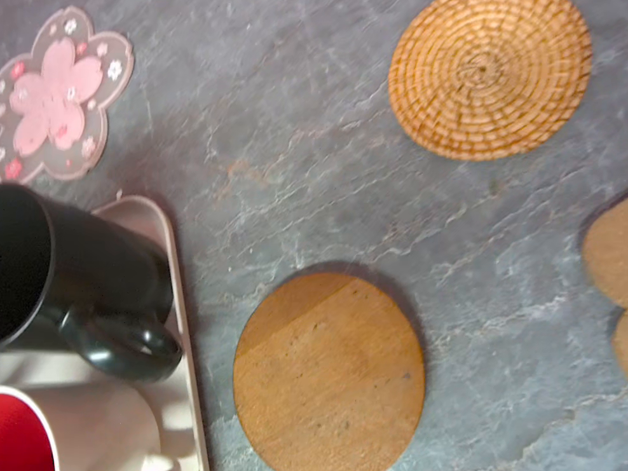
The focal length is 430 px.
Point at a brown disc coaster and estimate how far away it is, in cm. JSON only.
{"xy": [327, 370], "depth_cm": 23.8}
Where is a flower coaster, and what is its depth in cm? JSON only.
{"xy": [56, 87], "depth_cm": 36.2}
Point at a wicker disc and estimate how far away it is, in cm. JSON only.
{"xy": [492, 58], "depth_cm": 24.6}
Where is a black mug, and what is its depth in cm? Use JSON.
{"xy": [47, 280], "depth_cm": 19.8}
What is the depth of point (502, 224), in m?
0.23
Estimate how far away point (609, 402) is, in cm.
20.2
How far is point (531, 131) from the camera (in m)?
0.23
